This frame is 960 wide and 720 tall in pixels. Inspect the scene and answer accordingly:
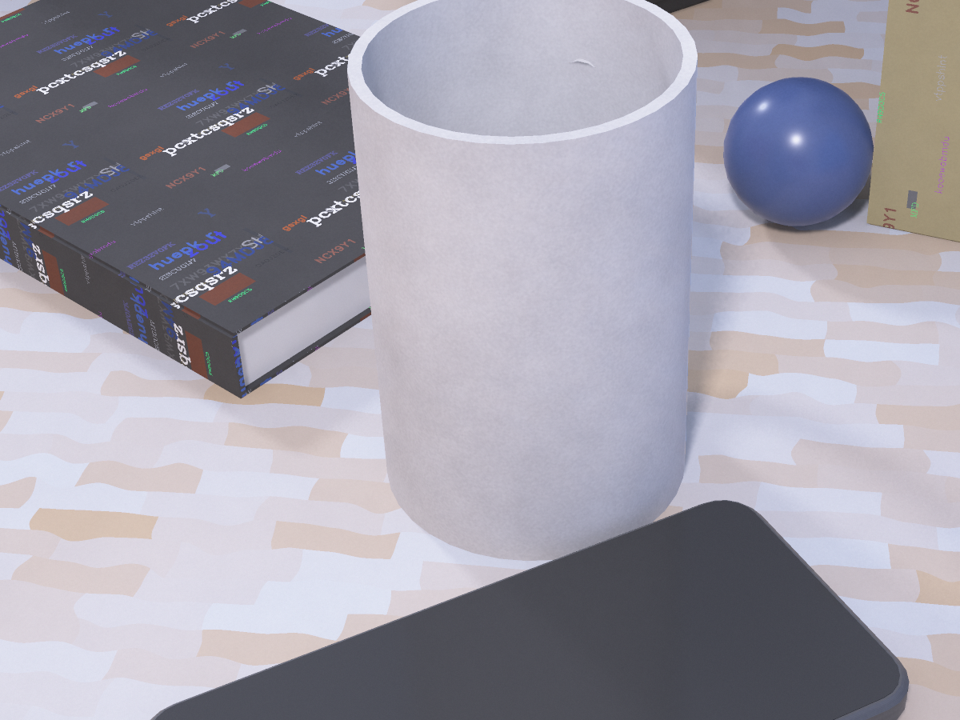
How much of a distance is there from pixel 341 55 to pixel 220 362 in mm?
151

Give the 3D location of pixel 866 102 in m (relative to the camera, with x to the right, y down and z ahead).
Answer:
(0.126, -0.084, 0.585)

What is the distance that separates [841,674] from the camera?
1.230ft

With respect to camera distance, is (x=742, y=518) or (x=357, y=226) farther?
(x=357, y=226)

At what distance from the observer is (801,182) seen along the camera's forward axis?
0.501 m

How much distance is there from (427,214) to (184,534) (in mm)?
113

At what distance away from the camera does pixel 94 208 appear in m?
0.513

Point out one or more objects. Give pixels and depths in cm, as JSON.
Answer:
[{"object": "ball", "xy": [798, 151], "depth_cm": 49.8}]

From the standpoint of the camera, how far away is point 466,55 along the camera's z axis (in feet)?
1.365

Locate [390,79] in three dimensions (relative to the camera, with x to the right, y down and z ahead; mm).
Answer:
(-20, -63, 403)

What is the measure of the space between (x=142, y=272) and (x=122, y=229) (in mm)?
24

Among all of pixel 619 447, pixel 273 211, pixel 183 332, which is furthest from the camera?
pixel 273 211

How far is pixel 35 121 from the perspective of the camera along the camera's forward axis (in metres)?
0.556

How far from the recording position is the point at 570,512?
0.411 m

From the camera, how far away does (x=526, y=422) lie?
0.394 metres

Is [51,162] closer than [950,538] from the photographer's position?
No

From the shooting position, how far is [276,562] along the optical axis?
42.2 cm

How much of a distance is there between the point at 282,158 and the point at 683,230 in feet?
0.585
